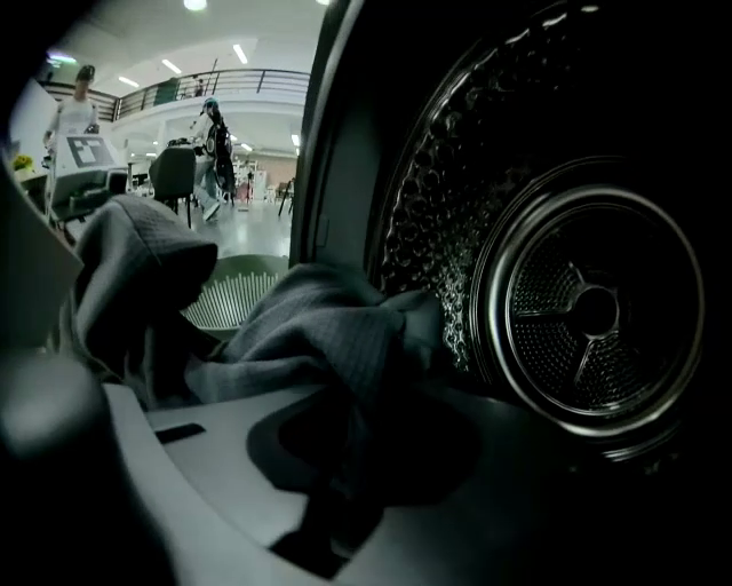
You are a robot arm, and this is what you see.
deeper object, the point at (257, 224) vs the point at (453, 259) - The point at (257, 224).
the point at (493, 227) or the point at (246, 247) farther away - The point at (246, 247).
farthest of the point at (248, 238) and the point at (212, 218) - The point at (212, 218).
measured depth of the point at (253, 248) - 1.30 m.
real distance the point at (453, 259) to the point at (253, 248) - 1.52 m.
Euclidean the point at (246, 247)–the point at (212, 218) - 1.65 m.
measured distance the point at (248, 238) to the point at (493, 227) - 1.93 m.
